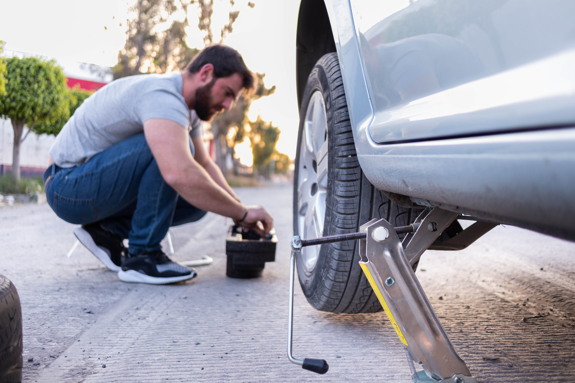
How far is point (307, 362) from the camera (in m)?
0.829
